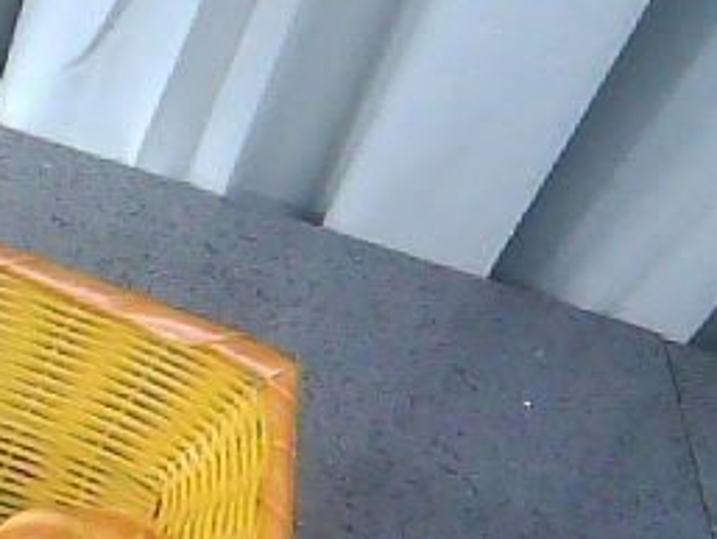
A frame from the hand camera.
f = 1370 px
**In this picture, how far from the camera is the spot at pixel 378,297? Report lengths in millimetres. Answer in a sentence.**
In this image, the depth of the spot at pixel 378,297 is roughly 716 mm.

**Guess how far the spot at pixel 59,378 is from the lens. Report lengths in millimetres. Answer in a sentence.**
Relative to the camera, the spot at pixel 59,378 sits at a depth of 537 mm.

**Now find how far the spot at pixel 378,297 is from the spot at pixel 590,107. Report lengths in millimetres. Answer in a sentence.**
Going straight from the spot at pixel 590,107 to the spot at pixel 378,297 covers 139 mm.

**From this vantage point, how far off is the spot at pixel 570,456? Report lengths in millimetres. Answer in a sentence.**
The spot at pixel 570,456 is at a depth of 685 mm.

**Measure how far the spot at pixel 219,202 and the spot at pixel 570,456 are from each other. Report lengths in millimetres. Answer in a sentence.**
In the real scene, the spot at pixel 219,202 and the spot at pixel 570,456 are separated by 219 mm, point to point.

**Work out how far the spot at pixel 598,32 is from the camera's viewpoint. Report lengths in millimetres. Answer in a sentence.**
From the lens, the spot at pixel 598,32 is about 663 mm away.

